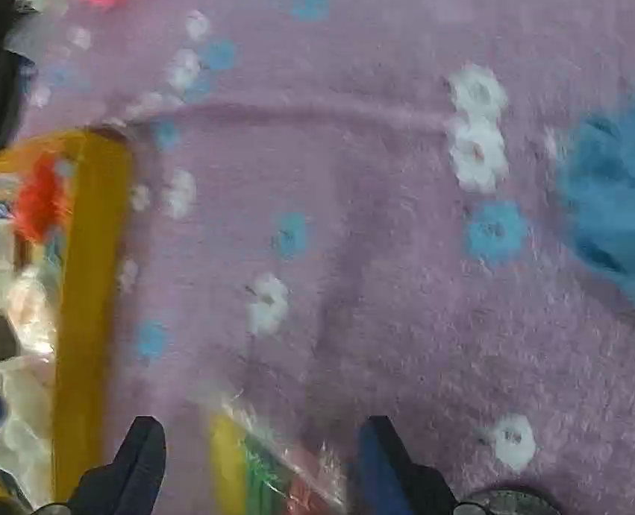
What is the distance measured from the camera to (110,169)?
0.264 m

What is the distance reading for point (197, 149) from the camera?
0.233 meters

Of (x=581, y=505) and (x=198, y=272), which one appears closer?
(x=581, y=505)

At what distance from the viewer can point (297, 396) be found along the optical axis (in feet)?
0.605

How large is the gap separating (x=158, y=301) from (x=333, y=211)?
0.371 feet

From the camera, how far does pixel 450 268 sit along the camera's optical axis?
0.520 ft

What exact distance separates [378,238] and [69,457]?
0.233 metres

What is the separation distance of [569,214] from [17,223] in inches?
12.35

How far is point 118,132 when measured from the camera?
273 millimetres

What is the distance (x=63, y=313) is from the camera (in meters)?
0.242

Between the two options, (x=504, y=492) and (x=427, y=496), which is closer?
(x=427, y=496)

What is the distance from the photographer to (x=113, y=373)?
9.97 inches

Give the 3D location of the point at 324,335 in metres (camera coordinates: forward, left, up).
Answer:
(0.181, -0.003, -0.031)

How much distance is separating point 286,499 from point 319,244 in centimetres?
11.1

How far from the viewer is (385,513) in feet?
0.271

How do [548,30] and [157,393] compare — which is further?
[157,393]

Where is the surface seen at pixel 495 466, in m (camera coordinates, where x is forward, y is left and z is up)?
(0.140, -0.064, -0.070)
